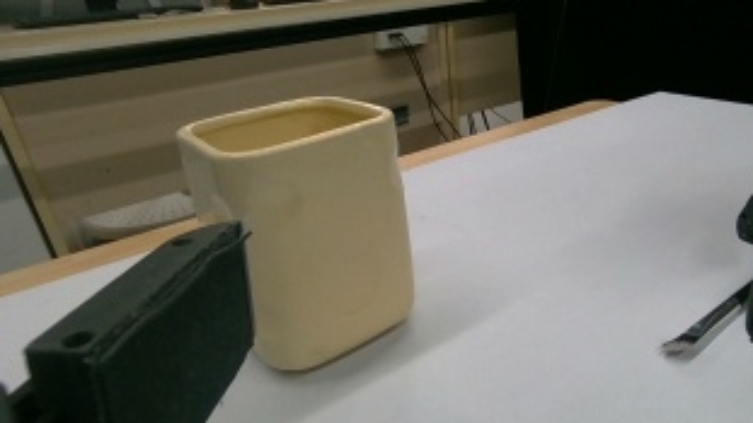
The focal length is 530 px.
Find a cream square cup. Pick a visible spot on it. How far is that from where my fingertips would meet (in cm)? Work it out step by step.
Where the fingertips would meet: at (488, 242), depth ≈ 11.4 cm
Cream square cup: at (306, 235), depth ≈ 22.0 cm
Forward = object depth - fingertip depth = 22.0 - 11.4 = 10.6 cm
Right of the fingertips ≈ -6.7 cm
Down from the fingertips ≈ 0.4 cm
Distance = √(forward² + right² + down²) = √(10.6² + (-6.7)² + 0.4²) = 12.5 cm
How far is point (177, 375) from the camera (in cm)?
6.9
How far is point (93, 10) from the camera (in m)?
1.54
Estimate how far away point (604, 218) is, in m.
0.37
